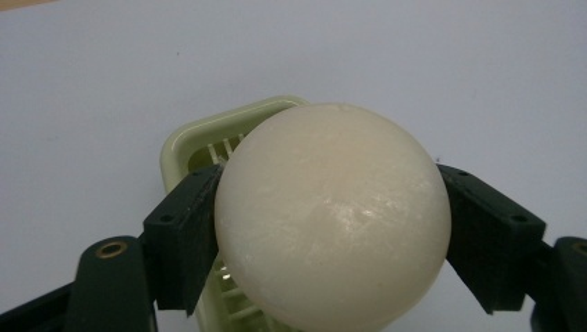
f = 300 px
Where along the depth axis is the spot at (190, 222), counting from the camera?
~2.8 inches
In terms of distance from the camera, does the spot at (452, 183) exceed the spot at (64, 35)?
no
Which sits further from the lens, the spot at (234, 64) or the spot at (418, 184)?
the spot at (234, 64)
How far is the spot at (418, 184) away from the spot at (453, 114)?
~6.0 inches
How much distance separates the camera from the spot at (453, 114)?
~7.9 inches
Looking at this photo, what's the depth of the spot at (488, 116)?
~7.9 inches
distance from the spot at (190, 222) to the spot at (452, 183)?
~2.8 inches
